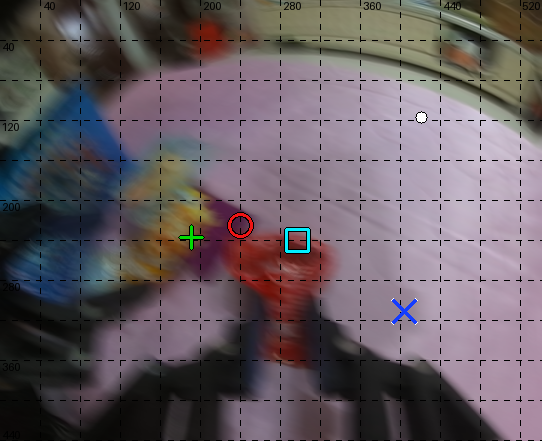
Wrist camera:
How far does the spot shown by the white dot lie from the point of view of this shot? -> 180 millimetres
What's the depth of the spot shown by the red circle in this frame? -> 164 millimetres
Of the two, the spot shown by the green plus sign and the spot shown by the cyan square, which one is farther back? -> the spot shown by the green plus sign
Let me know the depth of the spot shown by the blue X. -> 111 millimetres
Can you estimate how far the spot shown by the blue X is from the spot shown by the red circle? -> 120 millimetres
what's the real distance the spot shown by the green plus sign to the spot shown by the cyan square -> 86 millimetres
